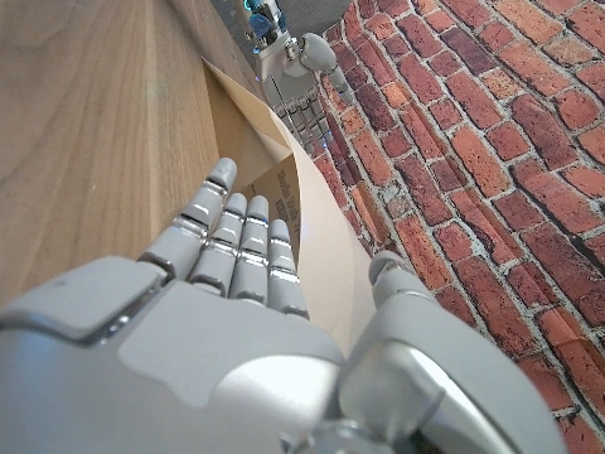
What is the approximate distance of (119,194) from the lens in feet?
0.445

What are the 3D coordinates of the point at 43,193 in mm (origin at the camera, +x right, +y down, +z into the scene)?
(-101, -12, 100)

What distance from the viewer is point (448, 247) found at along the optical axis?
685 mm

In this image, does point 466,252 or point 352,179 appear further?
point 352,179

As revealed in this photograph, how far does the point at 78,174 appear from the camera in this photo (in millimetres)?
119

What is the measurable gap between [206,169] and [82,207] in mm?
141

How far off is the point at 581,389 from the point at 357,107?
0.789 metres

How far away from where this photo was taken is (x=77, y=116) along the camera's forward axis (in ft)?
0.441

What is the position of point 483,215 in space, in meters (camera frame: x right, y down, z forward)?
(0.407, -0.024, 0.688)

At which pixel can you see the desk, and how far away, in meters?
(15,139), 0.099 meters

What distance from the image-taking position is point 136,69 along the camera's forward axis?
213 mm

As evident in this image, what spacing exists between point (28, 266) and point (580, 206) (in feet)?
2.750

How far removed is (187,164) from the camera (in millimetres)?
218

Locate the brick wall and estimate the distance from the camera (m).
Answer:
(495, 150), 0.724 m

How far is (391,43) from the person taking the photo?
37.33 inches

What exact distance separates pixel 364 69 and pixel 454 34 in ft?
0.817

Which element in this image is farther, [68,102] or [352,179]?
[352,179]

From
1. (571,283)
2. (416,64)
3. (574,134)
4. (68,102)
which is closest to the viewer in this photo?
(68,102)

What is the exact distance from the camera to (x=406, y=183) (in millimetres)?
771
